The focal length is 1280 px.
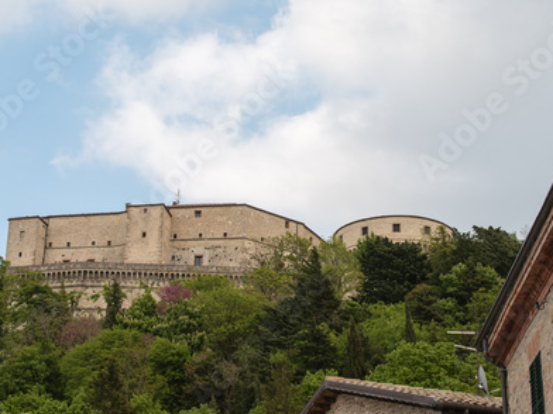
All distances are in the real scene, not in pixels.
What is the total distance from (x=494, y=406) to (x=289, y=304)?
48423 millimetres

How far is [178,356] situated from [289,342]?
906 cm

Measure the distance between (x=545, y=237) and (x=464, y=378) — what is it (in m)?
37.5

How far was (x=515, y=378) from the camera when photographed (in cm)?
1723

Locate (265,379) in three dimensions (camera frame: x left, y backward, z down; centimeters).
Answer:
(49, -6261, 835)

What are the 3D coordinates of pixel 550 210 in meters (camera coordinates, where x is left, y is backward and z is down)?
(-2.98, -13.80, 0.04)

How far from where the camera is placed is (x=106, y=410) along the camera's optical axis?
170 ft

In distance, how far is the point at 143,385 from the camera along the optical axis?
6680cm

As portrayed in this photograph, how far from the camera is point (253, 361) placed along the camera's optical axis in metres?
65.9

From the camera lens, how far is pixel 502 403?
1935 centimetres

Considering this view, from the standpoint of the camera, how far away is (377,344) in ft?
214

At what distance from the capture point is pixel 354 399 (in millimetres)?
25586

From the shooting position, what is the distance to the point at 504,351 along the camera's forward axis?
17784 millimetres

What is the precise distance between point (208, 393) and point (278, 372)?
46.9ft

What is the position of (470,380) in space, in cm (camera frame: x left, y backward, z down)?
(-753, -4971, 675)

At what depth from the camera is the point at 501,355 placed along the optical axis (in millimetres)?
17992

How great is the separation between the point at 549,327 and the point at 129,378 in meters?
52.9
